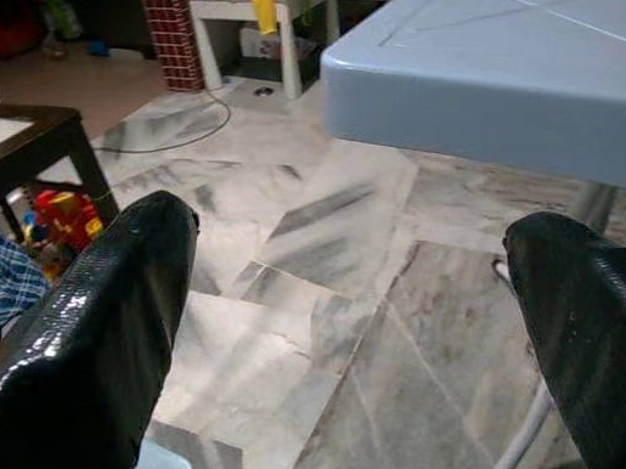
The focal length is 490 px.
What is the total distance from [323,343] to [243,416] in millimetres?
213

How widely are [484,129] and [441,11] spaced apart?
0.121 metres

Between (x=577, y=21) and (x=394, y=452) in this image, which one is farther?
(x=394, y=452)

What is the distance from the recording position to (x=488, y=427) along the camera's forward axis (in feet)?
2.810

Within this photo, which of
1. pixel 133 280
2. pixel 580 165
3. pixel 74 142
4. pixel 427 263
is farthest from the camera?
pixel 427 263

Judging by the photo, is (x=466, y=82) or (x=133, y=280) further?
(x=466, y=82)

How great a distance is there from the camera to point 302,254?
4.008 feet

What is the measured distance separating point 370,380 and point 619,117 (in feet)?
2.628

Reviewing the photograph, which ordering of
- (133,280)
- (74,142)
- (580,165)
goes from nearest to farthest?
(133,280) → (580,165) → (74,142)

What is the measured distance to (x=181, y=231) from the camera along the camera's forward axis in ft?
0.305

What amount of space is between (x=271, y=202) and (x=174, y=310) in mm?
1309

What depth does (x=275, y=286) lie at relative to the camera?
3.773ft

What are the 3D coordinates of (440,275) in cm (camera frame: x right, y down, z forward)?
(29.1, 9.3, 112.5)

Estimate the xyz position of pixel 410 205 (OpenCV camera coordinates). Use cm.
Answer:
(26.2, -7.6, 132.0)

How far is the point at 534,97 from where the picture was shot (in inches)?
9.02

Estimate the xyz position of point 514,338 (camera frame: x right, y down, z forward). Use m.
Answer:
(0.401, 0.207, 0.981)

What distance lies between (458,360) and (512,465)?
25.1 cm

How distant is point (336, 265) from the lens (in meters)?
1.181

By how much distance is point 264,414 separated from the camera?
914 millimetres

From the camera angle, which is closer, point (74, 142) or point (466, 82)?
point (466, 82)

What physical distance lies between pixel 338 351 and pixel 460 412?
0.832ft

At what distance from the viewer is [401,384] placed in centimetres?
93.3

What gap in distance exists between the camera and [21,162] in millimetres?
919
